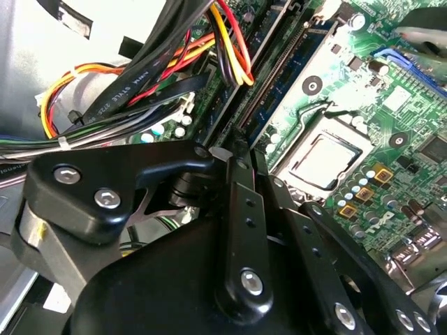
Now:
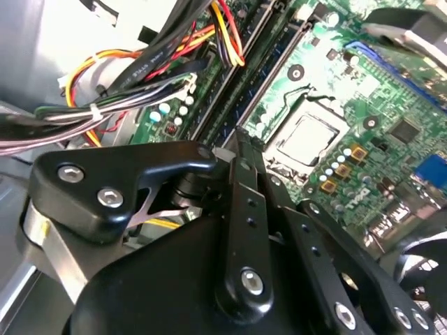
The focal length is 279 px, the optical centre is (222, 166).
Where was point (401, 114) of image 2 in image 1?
[435, 130]
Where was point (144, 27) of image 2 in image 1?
[125, 38]
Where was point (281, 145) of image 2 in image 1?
[294, 167]
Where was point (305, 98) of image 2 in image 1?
[323, 115]
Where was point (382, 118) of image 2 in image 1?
[412, 135]
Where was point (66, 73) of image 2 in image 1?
[44, 89]
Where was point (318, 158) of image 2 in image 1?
[336, 180]
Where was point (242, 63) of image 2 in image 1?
[250, 82]
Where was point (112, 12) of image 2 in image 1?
[84, 20]
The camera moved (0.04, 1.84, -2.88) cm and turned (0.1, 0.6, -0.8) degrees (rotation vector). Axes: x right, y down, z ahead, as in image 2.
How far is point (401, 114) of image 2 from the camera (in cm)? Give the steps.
In image 1: (435, 130)
Lens distortion: small
Without the rotation = (435, 130) rotated by (-0.1, -0.6, 0.8) degrees = (431, 134)
Shift in x = 431 - 401 = 30 px
Pixels from centre = 431 - 222 = 209 px
Depth = (focal length · move right - pixels from centre · move ahead) / shift = (279 · 0.04 - 209 · (-2.88)) / 30 = (11.16 - (-601.92)) / 30 = 613.08 / 30 = 20.4 cm
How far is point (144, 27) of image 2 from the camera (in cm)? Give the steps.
In image 1: (125, 38)
Lens distortion: small
Without the rotation = (125, 38) rotated by (-0.1, -0.6, 0.8) degrees = (124, 37)
Shift in x = 124 - 144 = -20 px
Pixels from centre = 124 - 222 = -98 px
Depth = (focal length · move right - pixels from centre · move ahead) / shift = (279 · 0.04 - (-98) · (-2.88)) / (-20) = (11.16 - 282.24) / (-20) = -271.08 / (-20) = 13.6 cm
